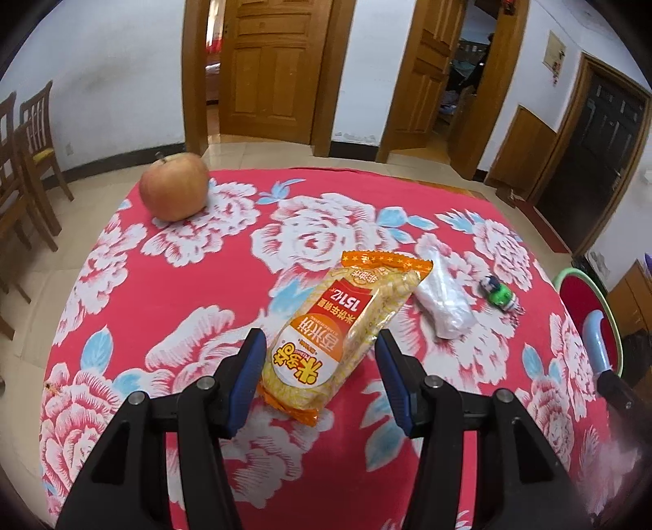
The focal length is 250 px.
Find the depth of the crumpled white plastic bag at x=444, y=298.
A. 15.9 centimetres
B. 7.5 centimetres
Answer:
A
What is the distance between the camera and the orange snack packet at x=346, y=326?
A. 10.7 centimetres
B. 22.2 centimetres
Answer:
A
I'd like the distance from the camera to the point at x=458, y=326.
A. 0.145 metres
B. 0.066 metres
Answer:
A
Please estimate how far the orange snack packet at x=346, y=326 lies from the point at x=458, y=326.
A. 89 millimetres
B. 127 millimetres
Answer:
A
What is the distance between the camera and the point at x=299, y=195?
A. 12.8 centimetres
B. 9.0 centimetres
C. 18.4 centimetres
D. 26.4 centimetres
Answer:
D
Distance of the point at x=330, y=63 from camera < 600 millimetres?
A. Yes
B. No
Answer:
B
